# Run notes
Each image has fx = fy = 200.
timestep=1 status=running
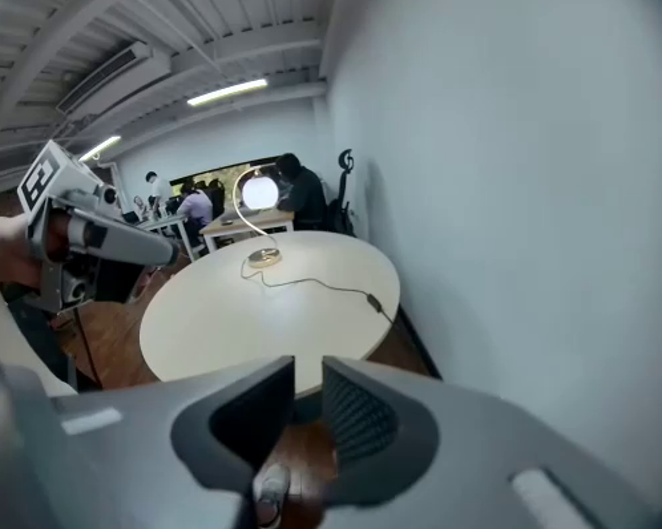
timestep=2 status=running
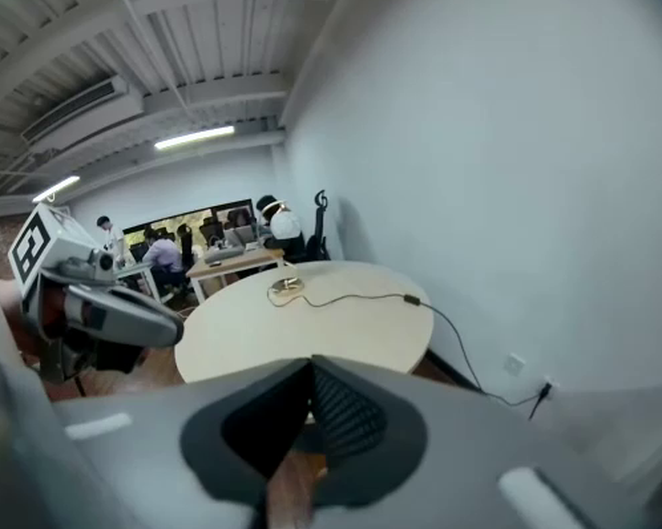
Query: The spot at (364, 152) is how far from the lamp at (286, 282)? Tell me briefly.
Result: Close to 1.16 meters.
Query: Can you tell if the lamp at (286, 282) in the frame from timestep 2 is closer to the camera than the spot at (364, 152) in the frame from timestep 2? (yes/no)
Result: Yes.
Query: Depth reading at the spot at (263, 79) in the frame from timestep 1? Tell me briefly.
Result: I'd estimate 2.02 meters.
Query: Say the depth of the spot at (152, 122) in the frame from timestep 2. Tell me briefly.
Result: Roughly 2.01 meters.
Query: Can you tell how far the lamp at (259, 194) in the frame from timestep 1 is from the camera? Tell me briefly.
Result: Roughly 0.68 meters from the viewpoint.
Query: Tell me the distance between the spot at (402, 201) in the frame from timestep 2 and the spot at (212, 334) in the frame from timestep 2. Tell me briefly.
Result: It's about 1.23 meters.
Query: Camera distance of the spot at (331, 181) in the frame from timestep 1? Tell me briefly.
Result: The spot at (331, 181) in the frame from timestep 1 sits about 3.56 meters away.
